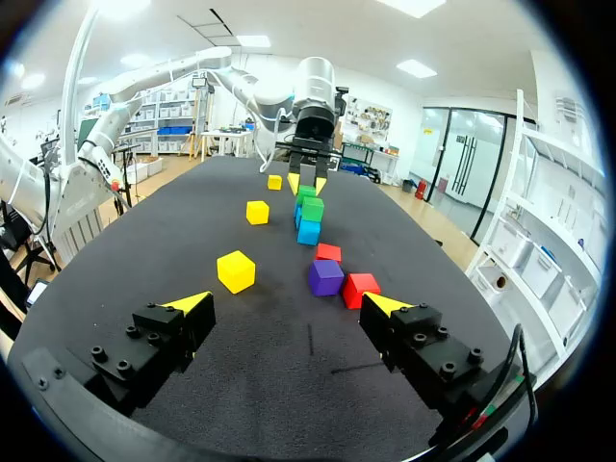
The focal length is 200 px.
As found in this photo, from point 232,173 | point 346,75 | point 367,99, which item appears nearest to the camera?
point 232,173

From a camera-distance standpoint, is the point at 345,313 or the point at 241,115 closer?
the point at 345,313

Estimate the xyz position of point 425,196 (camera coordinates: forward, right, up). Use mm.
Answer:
(4068, 3109, 644)

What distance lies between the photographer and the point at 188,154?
4148 millimetres

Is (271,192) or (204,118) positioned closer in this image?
(271,192)

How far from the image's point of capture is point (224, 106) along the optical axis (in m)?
3.85

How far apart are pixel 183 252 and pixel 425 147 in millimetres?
5413

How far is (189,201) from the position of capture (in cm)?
37.9

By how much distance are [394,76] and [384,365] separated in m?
5.14

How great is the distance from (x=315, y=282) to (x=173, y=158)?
4.71m

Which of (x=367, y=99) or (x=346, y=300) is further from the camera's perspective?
(x=367, y=99)

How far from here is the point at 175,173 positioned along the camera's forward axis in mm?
2867

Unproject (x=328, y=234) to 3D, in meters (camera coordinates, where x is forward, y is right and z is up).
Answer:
(0.356, 0.060, -0.018)

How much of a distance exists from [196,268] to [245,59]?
16.789 ft

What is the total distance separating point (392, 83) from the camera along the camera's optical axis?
3.65 meters

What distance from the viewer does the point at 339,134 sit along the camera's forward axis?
356.5cm

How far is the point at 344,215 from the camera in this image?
1.461 feet

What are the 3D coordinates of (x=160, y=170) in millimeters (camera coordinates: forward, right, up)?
(2878, -2318, 920)

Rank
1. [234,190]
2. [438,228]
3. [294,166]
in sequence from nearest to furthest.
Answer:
[294,166], [234,190], [438,228]

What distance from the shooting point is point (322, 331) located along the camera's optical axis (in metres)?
0.18

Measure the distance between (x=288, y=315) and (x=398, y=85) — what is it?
548.5cm

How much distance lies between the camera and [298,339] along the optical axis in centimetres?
16.8

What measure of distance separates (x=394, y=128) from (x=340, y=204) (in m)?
4.96
